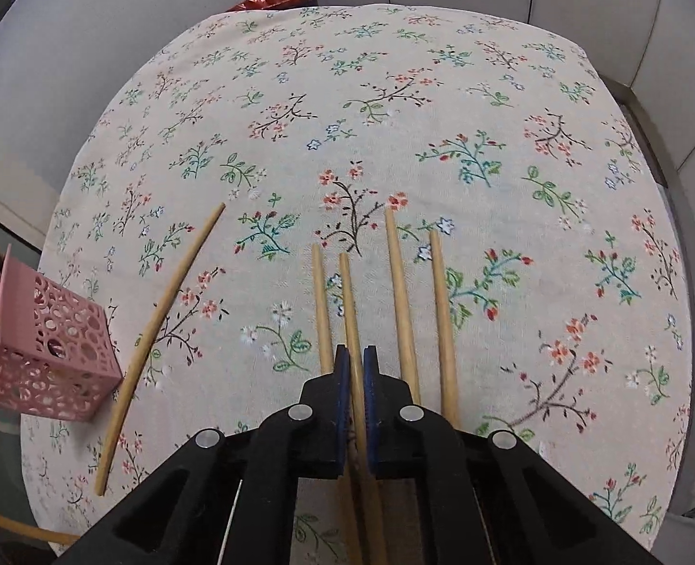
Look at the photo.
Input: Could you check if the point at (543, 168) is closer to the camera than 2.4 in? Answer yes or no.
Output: No.
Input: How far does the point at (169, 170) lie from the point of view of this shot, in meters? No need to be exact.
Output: It's about 0.20 m away.
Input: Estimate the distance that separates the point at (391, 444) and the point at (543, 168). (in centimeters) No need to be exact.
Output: They're about 17 cm apart.
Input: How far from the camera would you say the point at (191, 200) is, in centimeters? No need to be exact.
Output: That's 18 cm.
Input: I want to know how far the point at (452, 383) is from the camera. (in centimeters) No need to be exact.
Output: It's 11 cm away.
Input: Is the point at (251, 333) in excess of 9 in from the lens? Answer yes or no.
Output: No.
